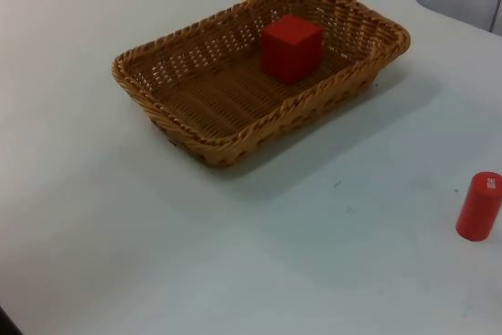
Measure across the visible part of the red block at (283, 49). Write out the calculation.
Physical size ~ 6.7 cm
Endpoints: (261, 49), (321, 49)
Apparent size = 321 - 261 = 60 px
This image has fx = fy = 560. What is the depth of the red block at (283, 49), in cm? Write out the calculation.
Distance from the camera = focal length * physical size / apparent size = 560 * 6.7 / 60 = 62.5 cm
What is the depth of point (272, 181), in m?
0.548
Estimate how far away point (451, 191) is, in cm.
53.1
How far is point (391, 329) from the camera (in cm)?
43.4
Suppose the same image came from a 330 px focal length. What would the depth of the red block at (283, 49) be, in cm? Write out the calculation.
Distance from the camera = focal length * physical size / apparent size = 330 * 6.7 / 60 = 36.9 cm
